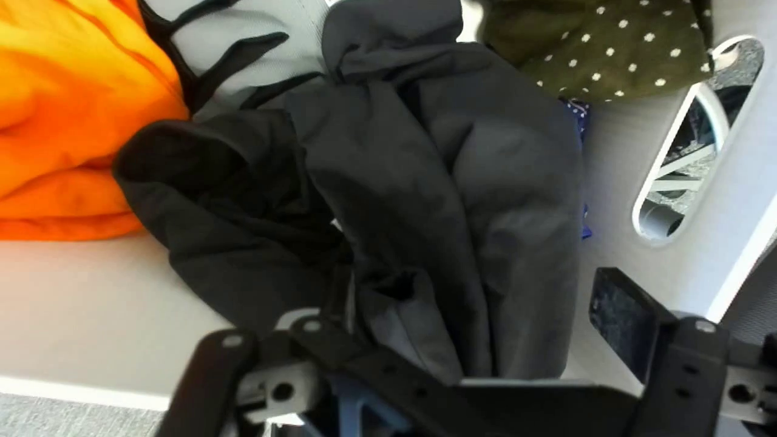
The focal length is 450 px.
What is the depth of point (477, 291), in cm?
18.9
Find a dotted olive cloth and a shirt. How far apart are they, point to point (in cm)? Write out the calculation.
Dotted olive cloth: pixel (606, 48), depth: about 20.8 cm
Shirt: pixel (450, 182), depth: about 19.5 cm
Offset in the image plane: about 9.8 cm
Depth offset = 20.8 - 19.5 = 1.3 cm
Straight-line distance = sqrt(offset in the image plane^2 + depth offset^2) = sqrt(9.8^2 + 1.3^2) = 9.9 cm
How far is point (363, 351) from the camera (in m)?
0.097
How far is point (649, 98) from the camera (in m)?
0.229
